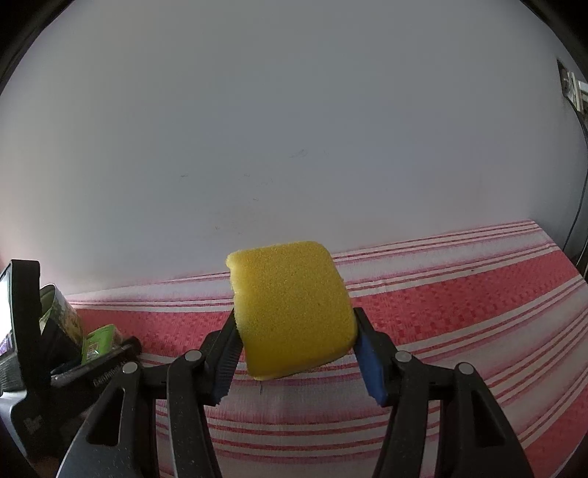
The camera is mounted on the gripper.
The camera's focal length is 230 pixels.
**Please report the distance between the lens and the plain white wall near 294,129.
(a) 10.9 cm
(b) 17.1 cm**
(b)

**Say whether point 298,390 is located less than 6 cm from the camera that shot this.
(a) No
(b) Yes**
(a)

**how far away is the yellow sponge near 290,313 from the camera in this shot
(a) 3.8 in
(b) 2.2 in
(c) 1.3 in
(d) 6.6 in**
(a)

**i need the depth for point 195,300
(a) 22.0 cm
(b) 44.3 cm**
(a)

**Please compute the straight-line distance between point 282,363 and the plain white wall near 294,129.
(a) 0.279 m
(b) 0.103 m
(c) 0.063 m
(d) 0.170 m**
(d)

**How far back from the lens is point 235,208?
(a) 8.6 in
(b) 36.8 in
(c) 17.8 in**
(a)

